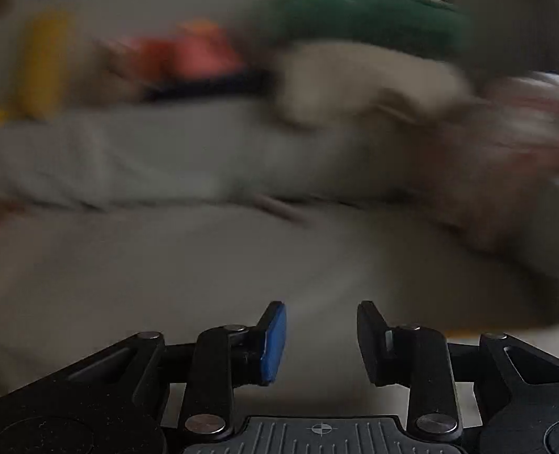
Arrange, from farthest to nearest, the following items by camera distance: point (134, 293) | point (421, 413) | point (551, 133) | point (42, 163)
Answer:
point (42, 163)
point (134, 293)
point (551, 133)
point (421, 413)

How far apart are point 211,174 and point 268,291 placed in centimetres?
50.0

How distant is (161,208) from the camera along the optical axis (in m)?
1.004

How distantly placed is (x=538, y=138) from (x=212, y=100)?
766 mm

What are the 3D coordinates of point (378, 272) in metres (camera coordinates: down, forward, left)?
(0.078, 0.655, -0.169)

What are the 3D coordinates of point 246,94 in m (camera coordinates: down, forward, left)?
(-0.334, 0.951, 0.089)

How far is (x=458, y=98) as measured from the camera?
32.86 inches

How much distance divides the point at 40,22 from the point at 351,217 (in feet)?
4.229

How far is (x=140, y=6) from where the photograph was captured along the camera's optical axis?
1095 millimetres

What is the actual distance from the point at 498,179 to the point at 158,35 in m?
1.077

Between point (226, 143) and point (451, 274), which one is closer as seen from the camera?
point (451, 274)

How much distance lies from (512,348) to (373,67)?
0.850 m

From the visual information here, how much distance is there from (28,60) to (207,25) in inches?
27.80

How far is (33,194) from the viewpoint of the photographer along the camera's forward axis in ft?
3.840

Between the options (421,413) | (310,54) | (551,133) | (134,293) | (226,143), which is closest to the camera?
(421,413)

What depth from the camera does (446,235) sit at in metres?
0.749

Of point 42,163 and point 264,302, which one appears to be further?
point 42,163

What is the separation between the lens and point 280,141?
3.192ft

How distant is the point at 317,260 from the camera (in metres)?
0.711

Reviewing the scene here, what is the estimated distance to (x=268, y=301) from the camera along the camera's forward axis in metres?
0.613

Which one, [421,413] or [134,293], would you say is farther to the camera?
[134,293]

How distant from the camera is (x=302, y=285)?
2.104 feet

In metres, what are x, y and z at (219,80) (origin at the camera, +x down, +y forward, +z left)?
(-0.373, 0.952, 0.160)
